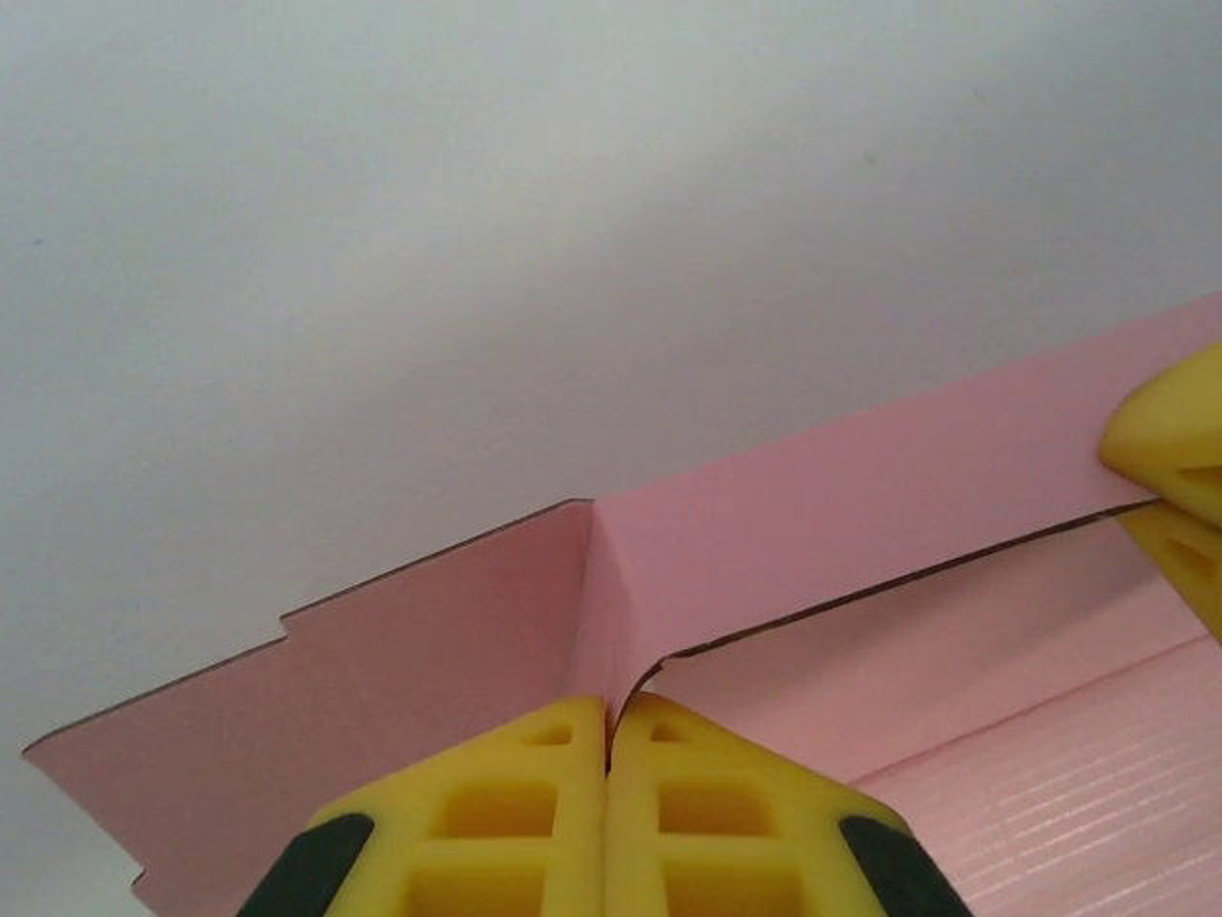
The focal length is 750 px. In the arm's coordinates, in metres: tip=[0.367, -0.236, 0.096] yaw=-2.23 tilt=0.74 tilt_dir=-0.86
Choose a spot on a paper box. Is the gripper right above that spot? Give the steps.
Paper box: pixel (718, 577)
Spot straight below the gripper: (555, 701)
Offset right in the image: about 0.010 m
Offset up in the image: about 0.019 m
Image right, in the arm's axes = (cos(yaw), sin(yaw)) = (cos(-2.23), sin(-2.23)) = (-0.612, -0.790)
Image up, in the arm's axes = (-sin(yaw), cos(yaw)) = (0.790, -0.612)
Move = offset right * image right + offset up * image up = 0.010 * (-0.612, -0.790) + 0.019 * (0.790, -0.612) = (0.009, -0.020) m
Goal = tip + move = (0.367, -0.236) + (0.009, -0.020) = (0.376, -0.256) m
Distance to move = sqrt(0.009^2 + (-0.020)^2) = 0.022 m
Lined up (within 0.02 m)? 0.022 >= 0.02, so no
